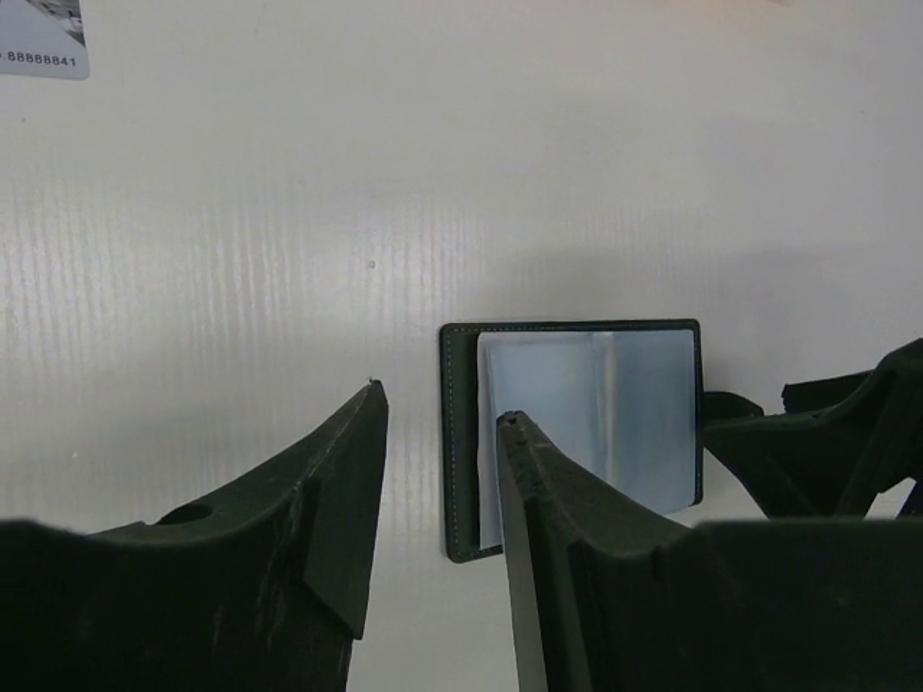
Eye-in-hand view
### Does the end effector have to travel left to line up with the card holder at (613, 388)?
No.

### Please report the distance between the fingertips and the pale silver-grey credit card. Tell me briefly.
17.5 cm from the fingertips.

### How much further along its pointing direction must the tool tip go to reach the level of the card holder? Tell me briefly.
Something like 8.2 cm.

